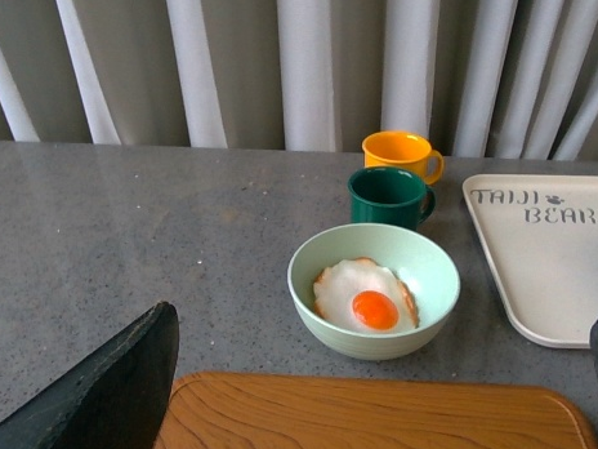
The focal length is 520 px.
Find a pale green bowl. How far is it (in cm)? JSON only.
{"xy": [416, 259], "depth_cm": 43.8}
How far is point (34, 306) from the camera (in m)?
0.439
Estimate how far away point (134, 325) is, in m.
0.088
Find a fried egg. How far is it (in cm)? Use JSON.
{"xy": [358, 294], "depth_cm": 41.4}
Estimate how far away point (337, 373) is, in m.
0.379
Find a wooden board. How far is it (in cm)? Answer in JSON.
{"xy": [248, 443], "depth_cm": 32.0}
